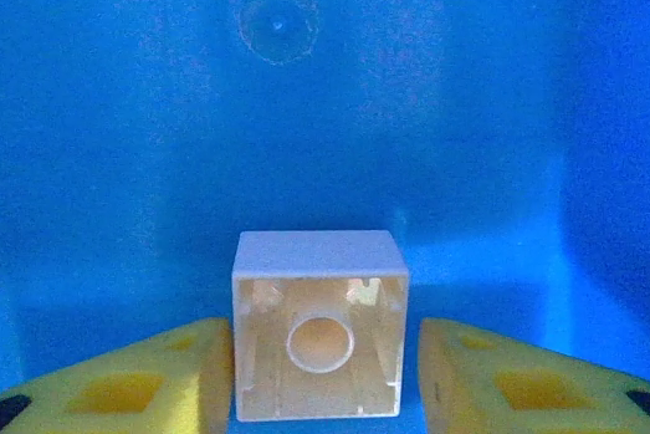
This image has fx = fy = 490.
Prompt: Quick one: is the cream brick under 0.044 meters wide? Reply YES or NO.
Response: YES

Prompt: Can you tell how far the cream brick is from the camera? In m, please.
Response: 0.088 meters

